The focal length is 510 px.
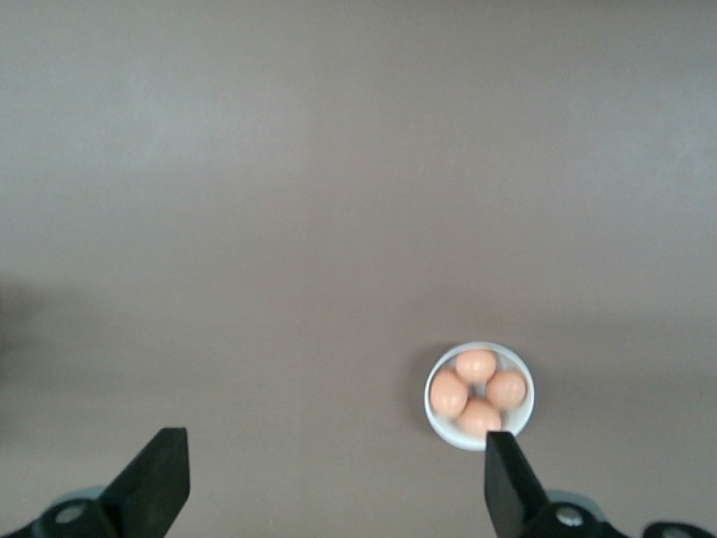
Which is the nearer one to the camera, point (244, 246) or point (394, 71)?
point (394, 71)

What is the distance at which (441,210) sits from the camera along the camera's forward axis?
22.13 inches

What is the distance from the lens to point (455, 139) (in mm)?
550

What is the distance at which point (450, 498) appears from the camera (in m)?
0.612

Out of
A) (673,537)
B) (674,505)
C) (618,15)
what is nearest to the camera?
(673,537)

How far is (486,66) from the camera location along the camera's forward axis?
53.6 centimetres

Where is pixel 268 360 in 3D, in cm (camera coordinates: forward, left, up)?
(60.3, 10.5, -10.8)

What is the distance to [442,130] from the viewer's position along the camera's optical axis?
549 millimetres

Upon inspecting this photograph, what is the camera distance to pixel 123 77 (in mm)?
565

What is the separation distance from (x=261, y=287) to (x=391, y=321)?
0.156 m

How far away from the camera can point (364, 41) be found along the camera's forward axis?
0.541 m

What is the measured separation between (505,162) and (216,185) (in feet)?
1.064

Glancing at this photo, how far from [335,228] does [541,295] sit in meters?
0.245

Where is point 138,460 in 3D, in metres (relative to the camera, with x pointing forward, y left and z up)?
(0.132, 0.056, -0.049)

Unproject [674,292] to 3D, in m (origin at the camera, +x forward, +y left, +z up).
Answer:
(0.557, -0.357, -0.027)

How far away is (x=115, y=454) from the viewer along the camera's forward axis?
635 mm

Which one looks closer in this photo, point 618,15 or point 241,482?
point 618,15

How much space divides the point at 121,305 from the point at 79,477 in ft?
0.751

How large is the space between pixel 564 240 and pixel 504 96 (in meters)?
0.172

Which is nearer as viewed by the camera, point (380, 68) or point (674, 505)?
point (380, 68)

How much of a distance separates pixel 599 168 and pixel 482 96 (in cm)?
15.2

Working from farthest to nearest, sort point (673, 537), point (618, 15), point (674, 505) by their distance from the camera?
point (674, 505)
point (618, 15)
point (673, 537)

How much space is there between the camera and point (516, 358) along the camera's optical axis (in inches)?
22.07
